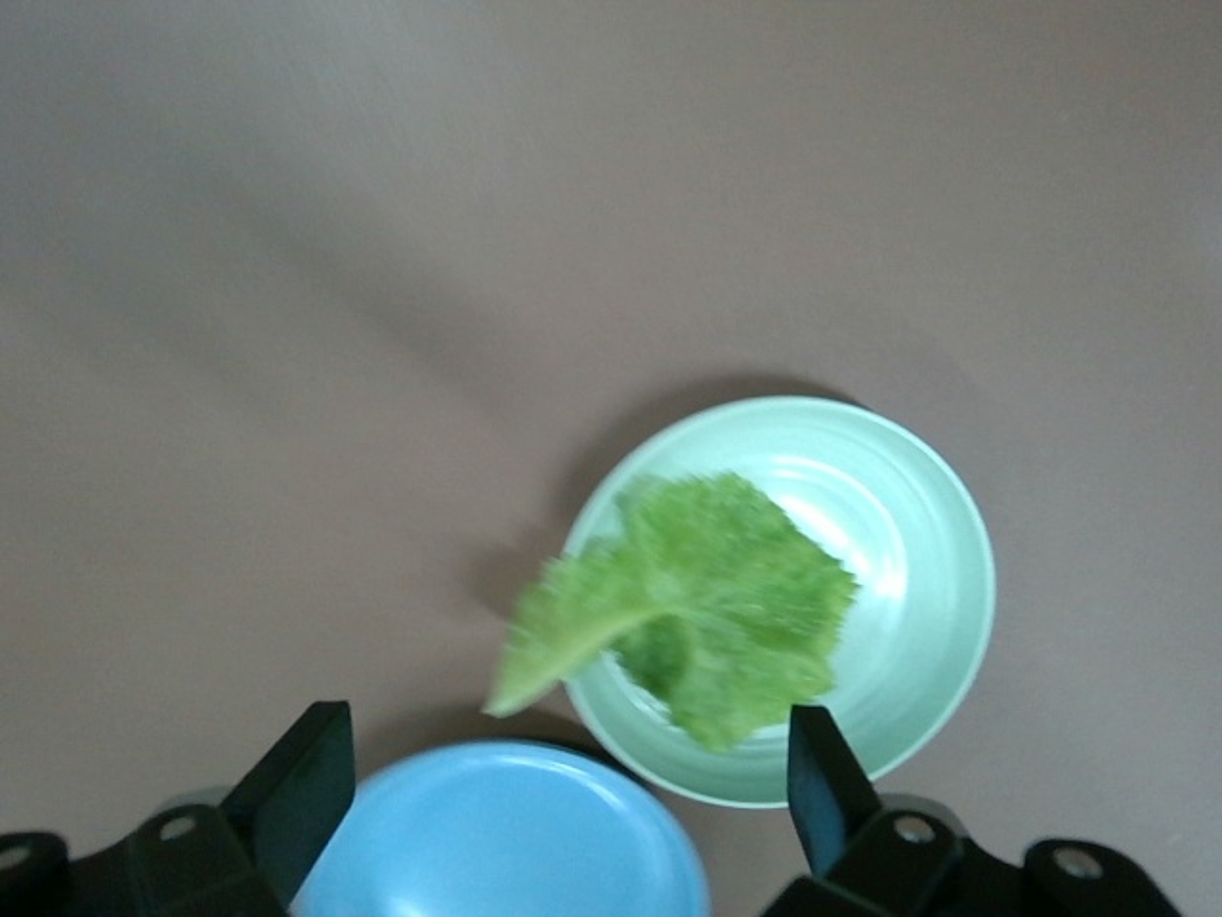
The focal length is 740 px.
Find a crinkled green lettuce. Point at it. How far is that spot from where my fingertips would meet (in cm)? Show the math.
Where the fingertips would meet: at (570, 746), depth ≈ 16.4 cm
Crinkled green lettuce: at (703, 600), depth ≈ 33.5 cm
Forward = object depth - fingertip depth = 33.5 - 16.4 = 17.1 cm
Right of the fingertips ≈ 4.9 cm
Down from the fingertips ≈ -0.2 cm
Distance = sqrt(forward^2 + right^2 + down^2) = sqrt(17.1^2 + 4.9^2 + (-0.2)^2) = 17.8 cm
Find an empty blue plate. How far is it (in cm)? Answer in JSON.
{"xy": [501, 843], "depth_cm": 37.6}
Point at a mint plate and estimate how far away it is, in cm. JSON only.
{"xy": [917, 554], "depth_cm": 34.7}
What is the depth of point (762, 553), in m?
0.337
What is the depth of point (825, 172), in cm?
31.8
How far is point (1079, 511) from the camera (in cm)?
35.9
